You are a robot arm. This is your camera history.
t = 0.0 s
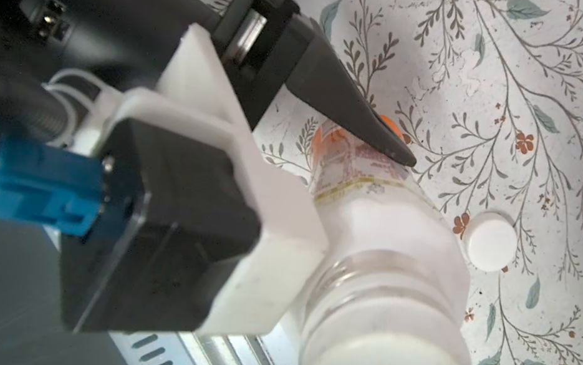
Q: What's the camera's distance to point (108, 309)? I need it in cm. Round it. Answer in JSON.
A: {"estimate_cm": 10}
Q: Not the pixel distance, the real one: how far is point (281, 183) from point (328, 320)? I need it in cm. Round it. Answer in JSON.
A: {"estimate_cm": 4}
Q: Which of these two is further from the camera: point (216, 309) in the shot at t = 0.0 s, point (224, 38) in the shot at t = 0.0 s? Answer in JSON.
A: {"estimate": "point (224, 38) in the shot at t = 0.0 s"}
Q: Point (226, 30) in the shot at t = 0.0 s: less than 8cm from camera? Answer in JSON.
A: {"estimate": false}
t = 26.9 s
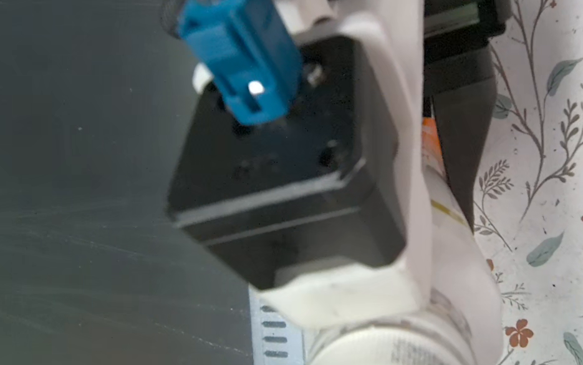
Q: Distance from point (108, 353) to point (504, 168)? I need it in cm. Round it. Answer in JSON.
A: {"estimate_cm": 34}
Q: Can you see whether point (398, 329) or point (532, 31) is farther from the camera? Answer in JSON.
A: {"estimate": "point (532, 31)"}
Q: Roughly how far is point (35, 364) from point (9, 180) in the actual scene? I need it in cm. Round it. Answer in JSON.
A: {"estimate_cm": 14}
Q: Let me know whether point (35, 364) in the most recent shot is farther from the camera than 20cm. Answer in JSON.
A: {"estimate": true}
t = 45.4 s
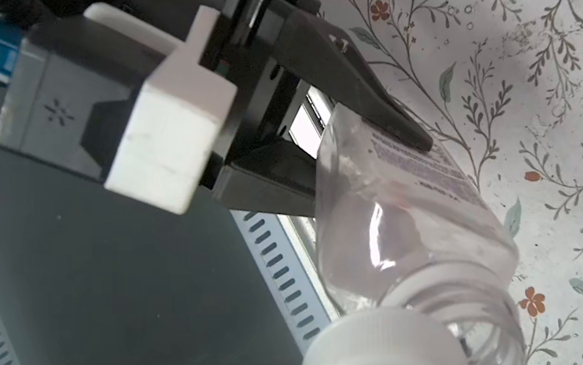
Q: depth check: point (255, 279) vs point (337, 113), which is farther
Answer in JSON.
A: {"estimate": "point (255, 279)"}
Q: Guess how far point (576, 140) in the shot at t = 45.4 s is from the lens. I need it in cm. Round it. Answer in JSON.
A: {"estimate_cm": 26}
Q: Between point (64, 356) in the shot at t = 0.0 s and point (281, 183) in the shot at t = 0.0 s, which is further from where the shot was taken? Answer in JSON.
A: {"estimate": "point (64, 356) in the shot at t = 0.0 s"}
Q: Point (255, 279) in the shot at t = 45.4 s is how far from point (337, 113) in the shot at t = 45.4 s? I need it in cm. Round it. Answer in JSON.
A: {"estimate_cm": 24}
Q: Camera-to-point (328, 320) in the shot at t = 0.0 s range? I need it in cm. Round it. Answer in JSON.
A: {"estimate_cm": 9}
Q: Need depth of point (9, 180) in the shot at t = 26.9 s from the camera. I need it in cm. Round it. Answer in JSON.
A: {"estimate_cm": 39}
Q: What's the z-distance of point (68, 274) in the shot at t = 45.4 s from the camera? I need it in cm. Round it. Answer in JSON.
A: {"estimate_cm": 52}
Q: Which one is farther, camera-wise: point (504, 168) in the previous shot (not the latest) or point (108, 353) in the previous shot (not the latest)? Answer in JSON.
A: {"estimate": "point (108, 353) in the previous shot (not the latest)"}
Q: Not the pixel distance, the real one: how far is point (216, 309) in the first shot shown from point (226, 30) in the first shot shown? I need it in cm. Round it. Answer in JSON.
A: {"estimate_cm": 9}
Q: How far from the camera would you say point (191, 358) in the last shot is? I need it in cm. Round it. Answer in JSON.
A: {"estimate_cm": 44}
